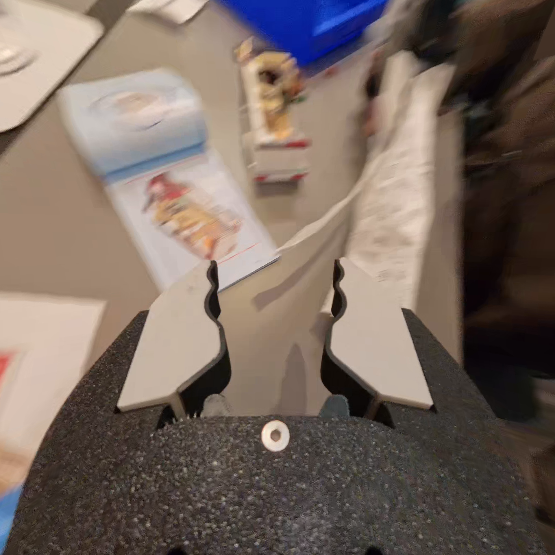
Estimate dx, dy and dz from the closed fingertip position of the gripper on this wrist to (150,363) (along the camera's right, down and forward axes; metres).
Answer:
(-0.037, 0.035, -0.075)

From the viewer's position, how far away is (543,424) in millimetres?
367

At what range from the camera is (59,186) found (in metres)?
0.260

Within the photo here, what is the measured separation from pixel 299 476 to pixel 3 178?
394mm

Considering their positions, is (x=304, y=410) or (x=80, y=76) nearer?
(x=304, y=410)

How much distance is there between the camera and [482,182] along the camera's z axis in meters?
0.336

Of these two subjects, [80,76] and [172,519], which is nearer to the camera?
[172,519]

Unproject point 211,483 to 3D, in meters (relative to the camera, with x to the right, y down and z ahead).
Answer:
(-0.012, 0.038, 0.043)

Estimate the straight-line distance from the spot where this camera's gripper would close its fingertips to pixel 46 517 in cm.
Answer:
12.2

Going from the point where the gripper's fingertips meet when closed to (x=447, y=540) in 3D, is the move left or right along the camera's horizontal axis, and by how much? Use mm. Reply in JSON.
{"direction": "right", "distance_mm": 28}

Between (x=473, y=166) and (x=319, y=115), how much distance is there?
24.9 centimetres

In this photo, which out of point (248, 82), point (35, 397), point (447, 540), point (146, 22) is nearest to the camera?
point (447, 540)

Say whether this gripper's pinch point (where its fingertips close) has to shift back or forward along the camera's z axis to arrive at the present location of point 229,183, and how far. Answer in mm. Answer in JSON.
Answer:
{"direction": "forward", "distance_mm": 150}

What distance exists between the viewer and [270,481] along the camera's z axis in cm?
4.3

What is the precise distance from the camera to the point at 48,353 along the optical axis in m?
0.209

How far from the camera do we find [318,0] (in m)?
0.300

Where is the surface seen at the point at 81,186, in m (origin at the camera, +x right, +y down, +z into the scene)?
(-0.222, -0.103, 0.263)

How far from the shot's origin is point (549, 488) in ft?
1.147

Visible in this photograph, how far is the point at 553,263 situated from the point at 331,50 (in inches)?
18.00

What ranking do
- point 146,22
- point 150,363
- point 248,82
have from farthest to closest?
point 146,22 → point 248,82 → point 150,363

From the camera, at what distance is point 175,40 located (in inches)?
14.08

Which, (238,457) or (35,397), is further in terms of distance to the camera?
(35,397)

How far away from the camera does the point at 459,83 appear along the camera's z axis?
0.377 meters

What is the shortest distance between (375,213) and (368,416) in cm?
19.6

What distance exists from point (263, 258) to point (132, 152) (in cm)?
18.3

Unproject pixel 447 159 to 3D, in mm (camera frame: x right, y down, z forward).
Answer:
(268, -186, 369)
